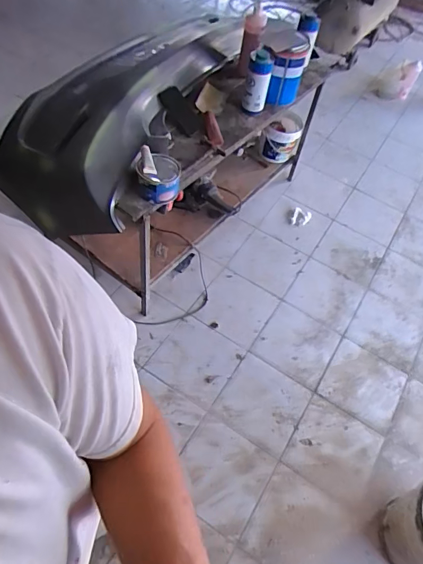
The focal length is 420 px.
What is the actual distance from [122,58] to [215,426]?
1396mm

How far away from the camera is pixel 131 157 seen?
52.38 inches

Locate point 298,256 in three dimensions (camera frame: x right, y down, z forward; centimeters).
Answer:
(41.3, -12.2, 201.4)

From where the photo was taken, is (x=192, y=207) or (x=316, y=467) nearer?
(x=316, y=467)

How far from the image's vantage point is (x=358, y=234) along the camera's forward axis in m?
2.122

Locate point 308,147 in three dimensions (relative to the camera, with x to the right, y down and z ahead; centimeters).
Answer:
(57.2, -79.5, 250.1)

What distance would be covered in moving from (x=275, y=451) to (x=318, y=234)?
108.4 centimetres

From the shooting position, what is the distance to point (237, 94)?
5.637ft

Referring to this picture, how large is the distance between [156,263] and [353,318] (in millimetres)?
876

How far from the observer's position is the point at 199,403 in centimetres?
157.1

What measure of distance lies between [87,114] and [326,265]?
1.213 m

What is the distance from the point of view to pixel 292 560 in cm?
132.9

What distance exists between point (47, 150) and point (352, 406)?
1.409 metres

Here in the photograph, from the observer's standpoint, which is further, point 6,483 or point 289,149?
point 289,149

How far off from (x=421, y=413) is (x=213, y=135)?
51.69 inches

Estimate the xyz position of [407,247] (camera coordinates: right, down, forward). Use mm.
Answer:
(975, -170, 2098)

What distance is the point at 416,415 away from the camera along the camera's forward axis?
5.372ft

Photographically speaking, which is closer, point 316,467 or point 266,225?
point 316,467

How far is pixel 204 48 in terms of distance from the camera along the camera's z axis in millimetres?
1650

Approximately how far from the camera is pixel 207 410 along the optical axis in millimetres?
1559

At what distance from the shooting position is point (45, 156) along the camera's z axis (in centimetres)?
130.3

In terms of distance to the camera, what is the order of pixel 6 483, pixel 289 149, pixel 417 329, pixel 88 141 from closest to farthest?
pixel 6 483, pixel 88 141, pixel 417 329, pixel 289 149

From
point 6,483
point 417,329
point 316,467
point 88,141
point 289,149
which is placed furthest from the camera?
point 289,149
